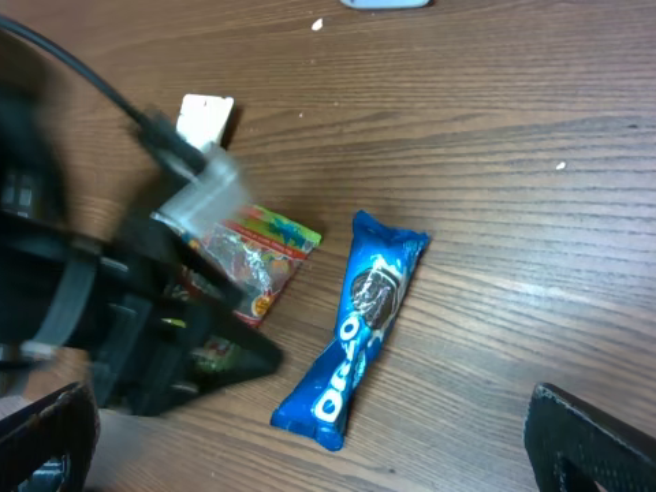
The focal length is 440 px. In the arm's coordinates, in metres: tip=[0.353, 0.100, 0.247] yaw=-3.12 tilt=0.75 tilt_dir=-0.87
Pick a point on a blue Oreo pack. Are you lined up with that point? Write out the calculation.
Blue Oreo pack: pixel (387, 248)
Going straight down, the gripper lands at: (492, 334)
Error right in the image: about -0.067 m
Error up in the image: about 0.062 m
Image right, in the arm's axes = (cos(yaw), sin(yaw)) = (cos(-3.12), sin(-3.12)) = (-1.000, -0.022)
Image up, in the arm's axes = (-sin(yaw), cos(yaw)) = (0.022, -1.000)
Move = error right * image right + error up * image up = -0.067 * (-1.000, -0.022) + 0.062 * (0.022, -1.000) = (0.068, -0.061) m
New position = tip + move = (0.353, 0.100) + (0.068, -0.061) = (0.421, 0.039) m
Distance to move = sqrt(0.068^2 + (-0.061)^2) = 0.091 m
Lined up (within 0.02 m)? 0.091 >= 0.02, so no
